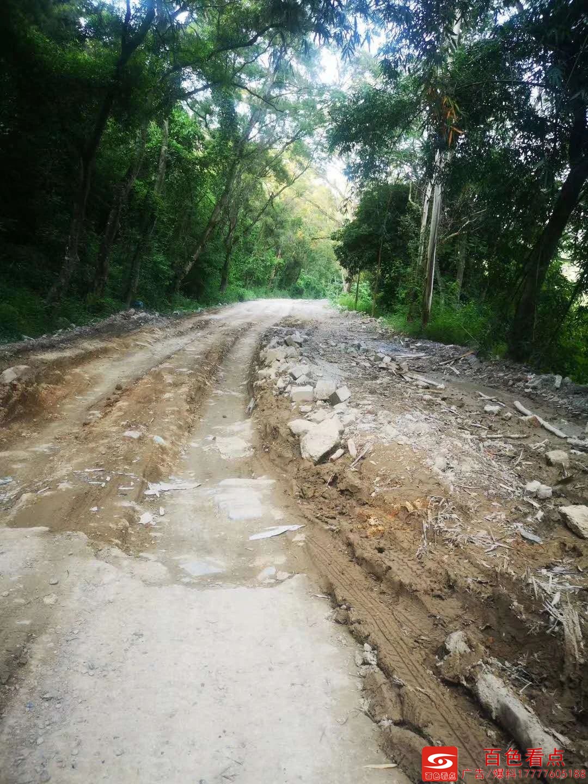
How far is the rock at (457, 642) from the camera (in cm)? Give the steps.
Opposite edges: (454, 631), (462, 655)
Physical size ≈ 13.8 cm
Apparent size = √((462 − 454)² + (655 − 631)²) = 25 px
Focal length ≈ 400 px
Depth = focal length × physical size / apparent size = 400 × 13.8 / 25 = 220.8 cm
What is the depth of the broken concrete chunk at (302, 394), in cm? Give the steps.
Opposite edges: (290, 394), (314, 394)
Physical size ≈ 33.2 cm
Apparent size = 314 − 290 = 24 px
Depth = focal length × physical size / apparent size = 400 × 33.2 / 24 = 553.3 cm
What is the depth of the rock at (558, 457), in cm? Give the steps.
Opposite edges: (545, 458), (569, 458)
Physical size ≈ 21.1 cm
Apparent size = 569 − 545 = 24 px
Depth = focal length × physical size / apparent size = 400 × 21.1 / 24 = 351.7 cm
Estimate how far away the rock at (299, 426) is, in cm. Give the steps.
Opposite edges: (287, 424), (315, 424)
Physical size ≈ 33.5 cm
Apparent size = 315 − 287 = 28 px
Depth = focal length × physical size / apparent size = 400 × 33.5 / 28 = 478.6 cm
